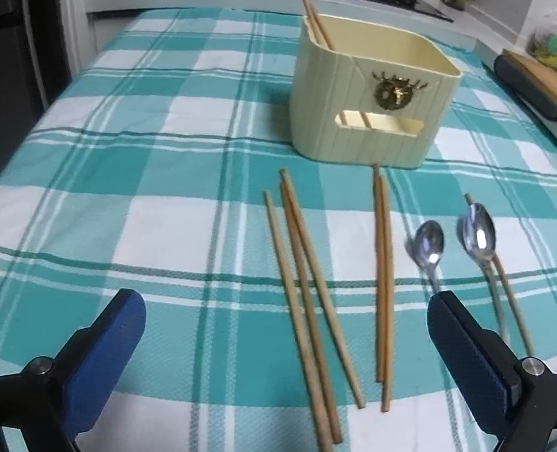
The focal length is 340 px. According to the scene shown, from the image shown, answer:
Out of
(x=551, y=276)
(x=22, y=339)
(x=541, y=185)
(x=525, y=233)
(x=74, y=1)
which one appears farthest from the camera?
(x=74, y=1)

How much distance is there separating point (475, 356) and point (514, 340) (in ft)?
0.771

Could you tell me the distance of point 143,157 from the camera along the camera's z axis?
0.330m

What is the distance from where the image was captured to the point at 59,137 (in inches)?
13.17

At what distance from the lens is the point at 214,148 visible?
13.85 inches

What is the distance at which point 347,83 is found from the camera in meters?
0.285

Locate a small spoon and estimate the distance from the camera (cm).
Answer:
(427, 247), 27.6 cm

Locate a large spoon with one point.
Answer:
(480, 242)

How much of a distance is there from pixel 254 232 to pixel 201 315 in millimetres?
87

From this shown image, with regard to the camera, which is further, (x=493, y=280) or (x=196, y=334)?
(x=493, y=280)

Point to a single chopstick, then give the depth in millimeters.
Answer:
[513,304], 262 millimeters

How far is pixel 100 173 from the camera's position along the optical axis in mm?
308

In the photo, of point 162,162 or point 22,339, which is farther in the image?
point 162,162

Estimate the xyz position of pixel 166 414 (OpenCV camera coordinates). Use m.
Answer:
(-0.070, 0.120, 0.185)

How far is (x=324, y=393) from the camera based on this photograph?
20.6 cm

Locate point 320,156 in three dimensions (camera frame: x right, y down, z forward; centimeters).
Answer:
(4.4, -7.3, 35.3)

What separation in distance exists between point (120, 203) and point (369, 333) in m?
0.239

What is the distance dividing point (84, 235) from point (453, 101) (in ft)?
1.916

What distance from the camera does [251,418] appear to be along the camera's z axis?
19.1 cm

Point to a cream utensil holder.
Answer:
[372,95]

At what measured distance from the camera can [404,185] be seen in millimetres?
350
